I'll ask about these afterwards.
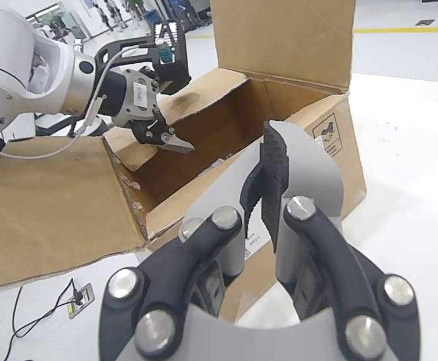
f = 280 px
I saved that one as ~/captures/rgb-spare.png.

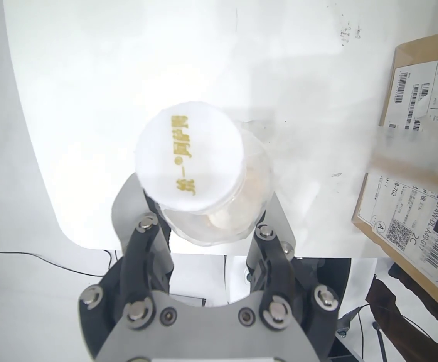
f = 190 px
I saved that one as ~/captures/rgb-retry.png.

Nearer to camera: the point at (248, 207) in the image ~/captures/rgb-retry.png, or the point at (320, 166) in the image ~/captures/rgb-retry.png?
the point at (248, 207) in the image ~/captures/rgb-retry.png
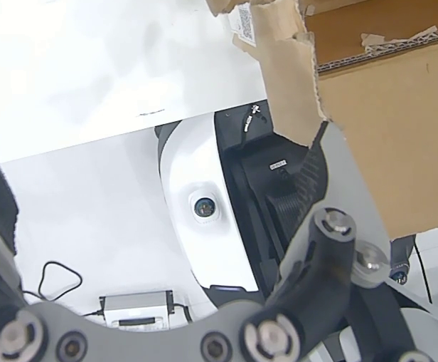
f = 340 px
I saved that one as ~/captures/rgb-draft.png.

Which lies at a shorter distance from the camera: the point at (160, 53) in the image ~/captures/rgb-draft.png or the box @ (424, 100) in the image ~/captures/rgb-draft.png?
the box @ (424, 100) in the image ~/captures/rgb-draft.png
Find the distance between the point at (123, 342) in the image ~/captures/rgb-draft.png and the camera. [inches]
2.6 in
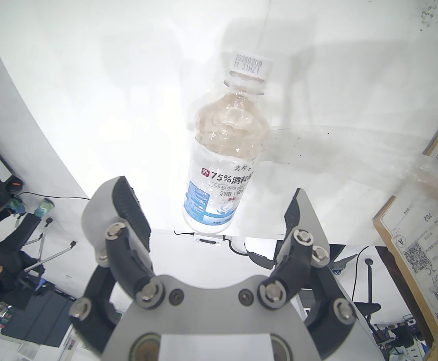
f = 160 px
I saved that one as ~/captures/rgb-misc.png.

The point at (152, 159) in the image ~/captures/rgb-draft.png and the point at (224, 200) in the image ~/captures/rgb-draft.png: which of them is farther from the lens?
the point at (152, 159) in the image ~/captures/rgb-draft.png
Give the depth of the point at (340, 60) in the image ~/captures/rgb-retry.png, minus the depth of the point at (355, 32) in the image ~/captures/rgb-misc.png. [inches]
4.0 in
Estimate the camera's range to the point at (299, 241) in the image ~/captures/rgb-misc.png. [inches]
3.2 in
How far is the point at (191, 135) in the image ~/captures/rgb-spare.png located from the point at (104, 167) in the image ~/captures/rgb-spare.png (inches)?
6.7 in
